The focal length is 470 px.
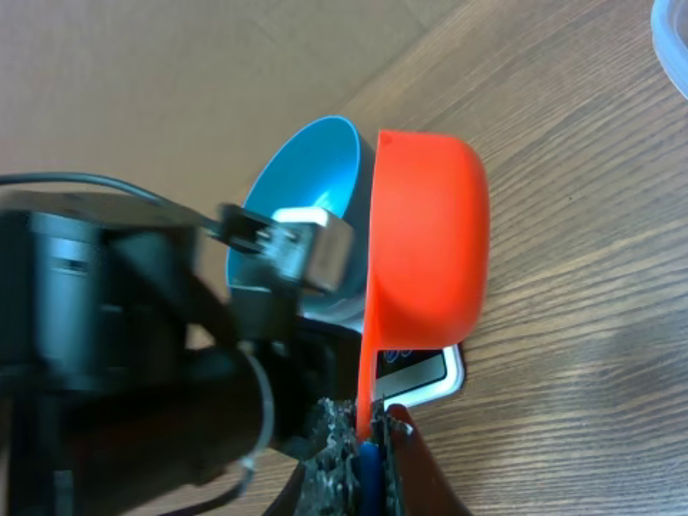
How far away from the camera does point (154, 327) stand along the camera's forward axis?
0.530 feet

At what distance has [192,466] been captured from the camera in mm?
187

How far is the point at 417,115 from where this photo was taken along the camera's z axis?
0.483 meters

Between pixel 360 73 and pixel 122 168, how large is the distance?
0.417 meters

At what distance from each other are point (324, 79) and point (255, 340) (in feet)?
1.553

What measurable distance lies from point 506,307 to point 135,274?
0.766 feet

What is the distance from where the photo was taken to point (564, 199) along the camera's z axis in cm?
30.6

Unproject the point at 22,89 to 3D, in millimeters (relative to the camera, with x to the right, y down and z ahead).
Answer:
(-429, -226, 653)

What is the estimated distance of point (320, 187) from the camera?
0.444 m

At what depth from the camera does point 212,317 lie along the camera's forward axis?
182mm

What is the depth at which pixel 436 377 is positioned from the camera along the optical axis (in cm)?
30.7

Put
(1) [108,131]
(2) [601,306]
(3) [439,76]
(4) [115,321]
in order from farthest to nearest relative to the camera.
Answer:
(1) [108,131] > (3) [439,76] > (2) [601,306] > (4) [115,321]

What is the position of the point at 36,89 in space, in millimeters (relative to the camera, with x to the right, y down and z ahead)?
(-410, -226, 652)

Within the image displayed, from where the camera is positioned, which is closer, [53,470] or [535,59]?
[53,470]

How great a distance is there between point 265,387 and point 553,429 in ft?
0.524

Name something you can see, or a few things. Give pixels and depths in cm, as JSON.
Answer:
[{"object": "orange-red measuring scoop", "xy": [426, 235], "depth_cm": 9.3}]

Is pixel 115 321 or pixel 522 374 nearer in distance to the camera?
pixel 115 321

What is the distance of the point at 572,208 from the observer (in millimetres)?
298
